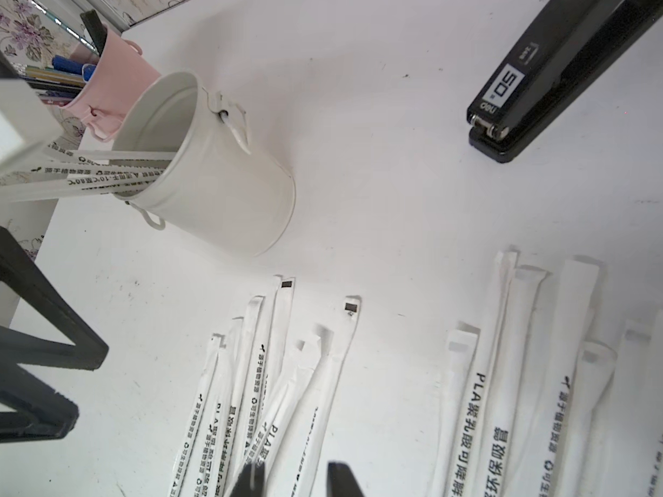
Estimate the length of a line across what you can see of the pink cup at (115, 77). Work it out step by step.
Physical size ~ 9.6 cm
Opposite edges: (82, 122), (139, 47)
Size in pixels = sqrt((139 - 82)**2 + (122 - 47)**2) = 94 px
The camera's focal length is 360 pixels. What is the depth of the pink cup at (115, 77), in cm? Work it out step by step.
Depth = focal length * physical size / size in pixels = 360 * 9.6 / 94 = 36.8 cm
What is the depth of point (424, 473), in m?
0.206
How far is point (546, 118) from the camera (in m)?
0.216
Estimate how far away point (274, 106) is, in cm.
36.5
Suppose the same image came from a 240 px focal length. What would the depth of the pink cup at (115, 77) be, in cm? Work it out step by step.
Depth = focal length * physical size / size in pixels = 240 * 9.6 / 94 = 24.5 cm
